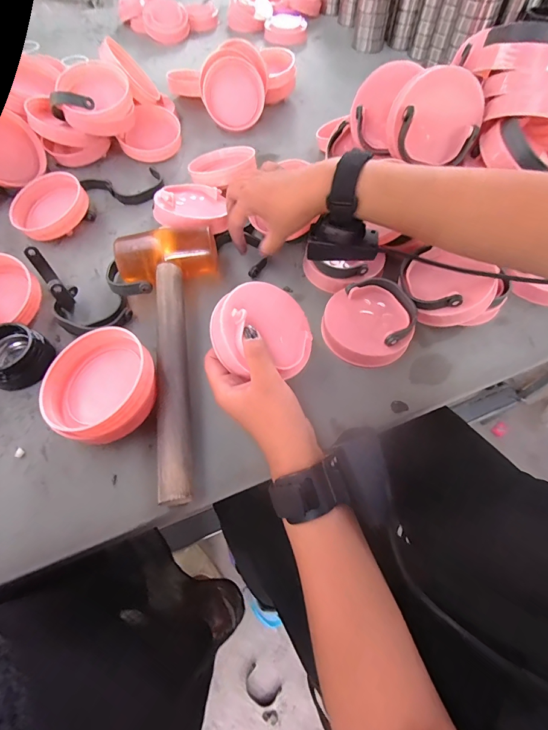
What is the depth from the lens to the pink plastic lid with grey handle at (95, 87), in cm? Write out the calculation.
Opposite edges: (54, 90), (130, 90)
True span across the view: about 10.6 cm
Span in the image = 130 - 54 = 76 px
Focal length: about 350 px
Depth = focal length * true span / span in the image = 350 * 10.6 / 76 = 48.8 cm
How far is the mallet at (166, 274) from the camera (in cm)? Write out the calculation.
Opposite edges: (164, 228), (164, 504)
True span across the view: about 27.2 cm
Span in the image = 504 - 228 = 276 px
Depth = focal length * true span / span in the image = 350 * 27.2 / 276 = 34.5 cm
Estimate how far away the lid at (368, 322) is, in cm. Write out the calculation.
Opposite edges: (321, 321), (416, 321)
True span across the view: about 10.3 cm
Span in the image = 416 - 321 = 95 px
Depth = focal length * true span / span in the image = 350 * 10.3 / 95 = 37.9 cm
